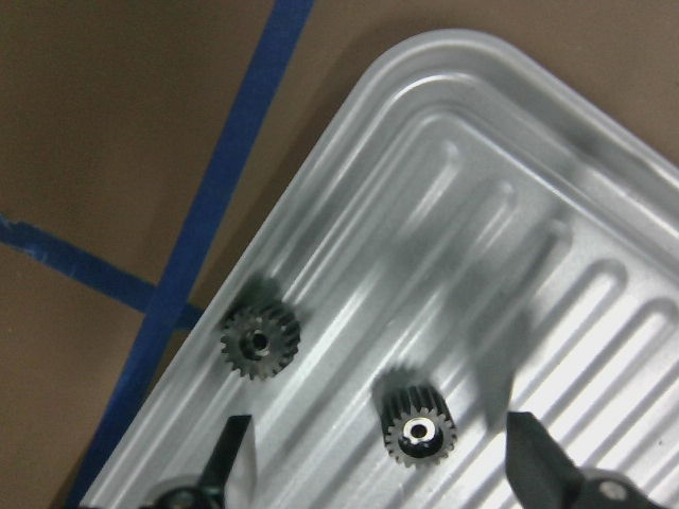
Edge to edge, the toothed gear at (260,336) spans 22 mm.
